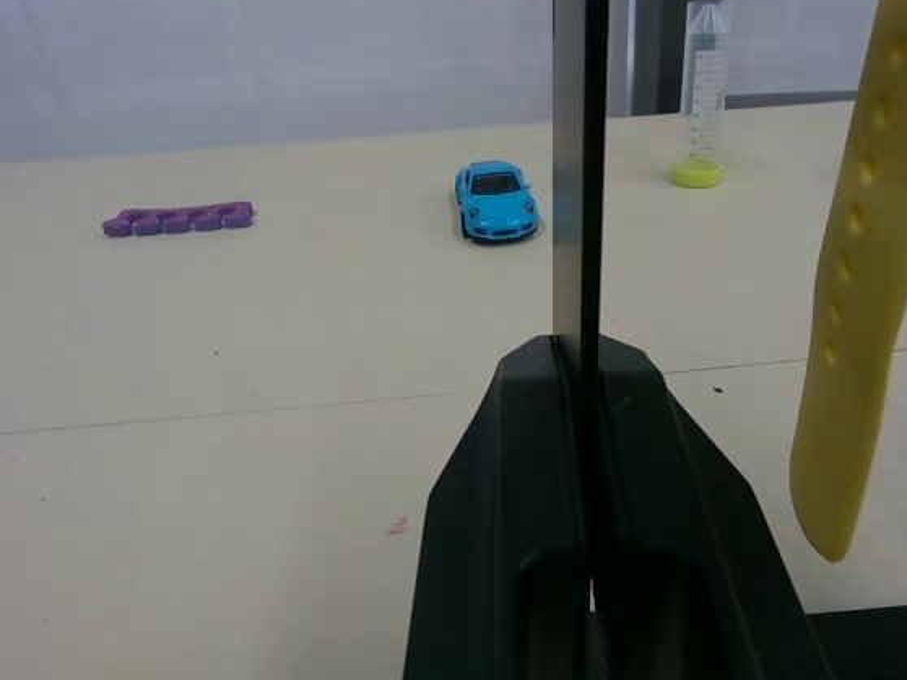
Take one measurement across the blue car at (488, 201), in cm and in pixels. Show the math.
True span ≈ 4.4 cm
Opposite edges: (460, 206), (533, 195)
Apparent span = √((533 − 460)² + (206 − 195)²) = 74 px
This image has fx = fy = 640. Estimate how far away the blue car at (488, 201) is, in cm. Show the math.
Distance = focal length × true span ÷ apparent span = 640 × 4.4 ÷ 74 = 38.1 cm
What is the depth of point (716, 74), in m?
0.425
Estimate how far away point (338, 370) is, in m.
0.273
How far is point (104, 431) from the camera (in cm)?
24.3
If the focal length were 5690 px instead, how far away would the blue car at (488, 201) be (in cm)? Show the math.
Distance = focal length × true span ÷ apparent span = 5690 × 4.4 ÷ 74 = 338.3 cm
